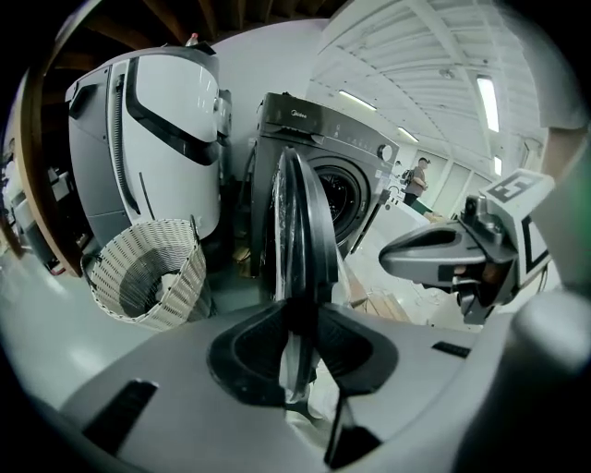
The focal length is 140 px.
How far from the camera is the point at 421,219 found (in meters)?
1.908

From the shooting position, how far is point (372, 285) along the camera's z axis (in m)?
1.401

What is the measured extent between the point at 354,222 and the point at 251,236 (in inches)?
20.12

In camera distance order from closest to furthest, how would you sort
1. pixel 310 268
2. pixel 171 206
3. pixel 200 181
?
pixel 310 268
pixel 171 206
pixel 200 181

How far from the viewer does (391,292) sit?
1.359 m

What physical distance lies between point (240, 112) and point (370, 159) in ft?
5.177

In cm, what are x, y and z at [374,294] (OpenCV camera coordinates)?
(81.5, 62.5, 129.9)

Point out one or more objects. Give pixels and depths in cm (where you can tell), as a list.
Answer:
- white appliance (158, 139)
- machine (288, 126): 35.4 cm

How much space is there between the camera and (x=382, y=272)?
5.203ft

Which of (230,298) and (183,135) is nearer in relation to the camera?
(183,135)

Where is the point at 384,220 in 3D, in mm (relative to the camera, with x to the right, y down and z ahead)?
(1607, -274, 2315)

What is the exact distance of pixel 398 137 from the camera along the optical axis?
371.4 centimetres

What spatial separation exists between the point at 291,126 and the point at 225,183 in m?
1.085

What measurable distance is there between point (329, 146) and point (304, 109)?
143mm

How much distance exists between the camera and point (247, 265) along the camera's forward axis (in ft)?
2.747

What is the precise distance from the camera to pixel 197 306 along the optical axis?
0.366 meters

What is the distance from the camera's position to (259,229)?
1.861ft

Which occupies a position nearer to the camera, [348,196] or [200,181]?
[200,181]
